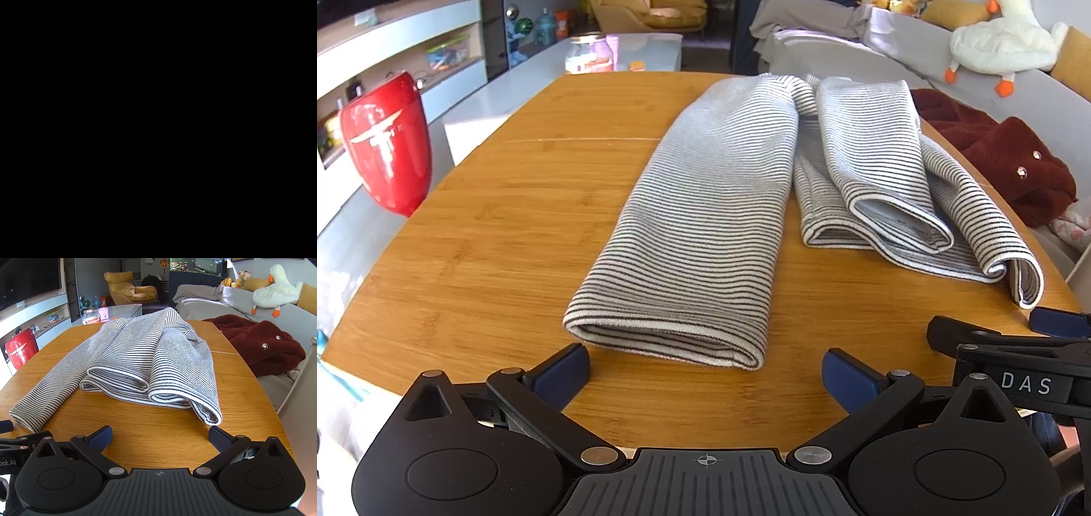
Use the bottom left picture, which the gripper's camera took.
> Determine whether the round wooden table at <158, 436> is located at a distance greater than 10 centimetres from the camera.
Yes.
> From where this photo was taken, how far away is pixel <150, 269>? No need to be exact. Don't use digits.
Four hundred forty-nine centimetres.
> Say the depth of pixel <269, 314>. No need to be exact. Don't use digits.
Seventy-nine centimetres.
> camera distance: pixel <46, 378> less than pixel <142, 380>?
No.
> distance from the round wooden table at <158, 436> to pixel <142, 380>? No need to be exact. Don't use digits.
Seven centimetres.
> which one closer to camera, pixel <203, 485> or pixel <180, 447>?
Pixel <203, 485>.
